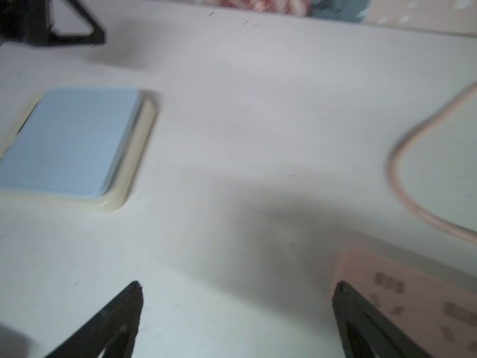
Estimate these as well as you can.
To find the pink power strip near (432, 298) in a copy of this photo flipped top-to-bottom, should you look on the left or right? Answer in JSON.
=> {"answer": "right"}
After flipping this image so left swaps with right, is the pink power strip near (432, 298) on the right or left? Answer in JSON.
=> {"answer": "left"}
